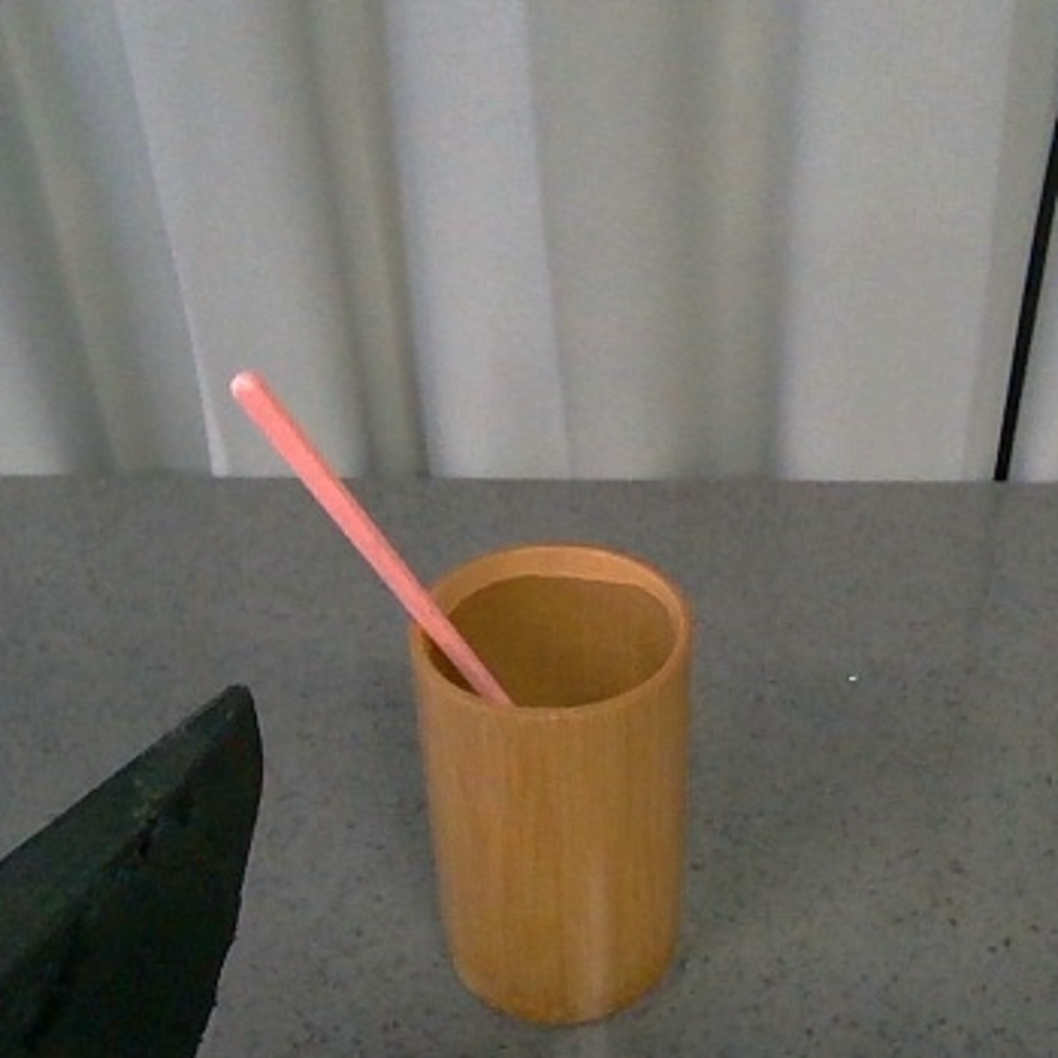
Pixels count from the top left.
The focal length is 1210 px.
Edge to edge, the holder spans 75 mm.
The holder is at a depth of 321 mm.
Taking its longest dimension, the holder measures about 148 mm.
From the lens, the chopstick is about 321 mm away.
